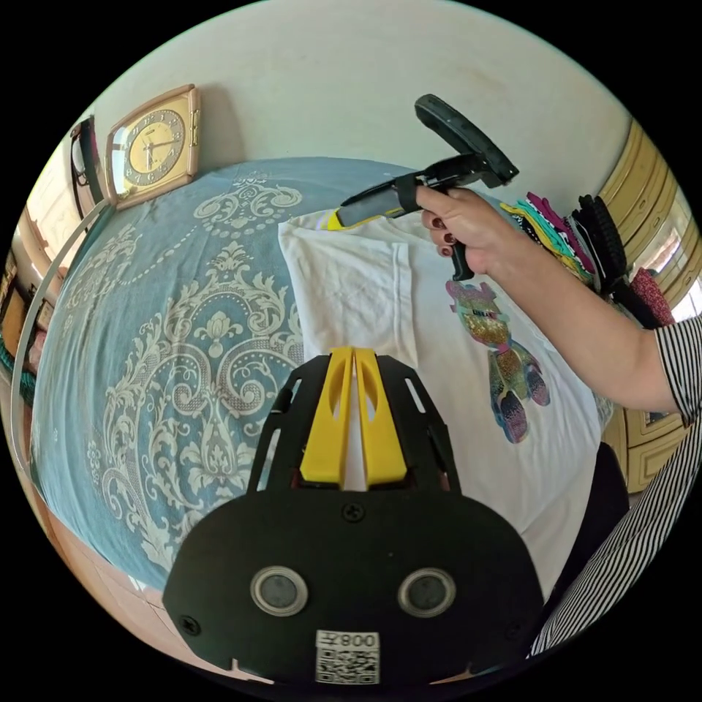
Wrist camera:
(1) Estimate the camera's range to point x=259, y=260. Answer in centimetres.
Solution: 24 cm
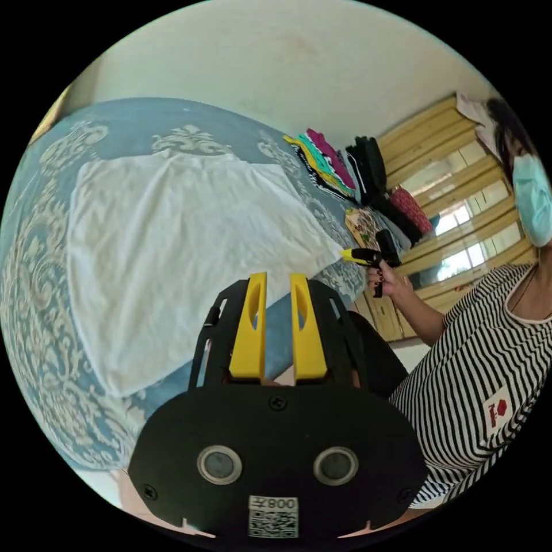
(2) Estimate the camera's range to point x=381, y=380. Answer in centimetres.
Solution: 30 cm
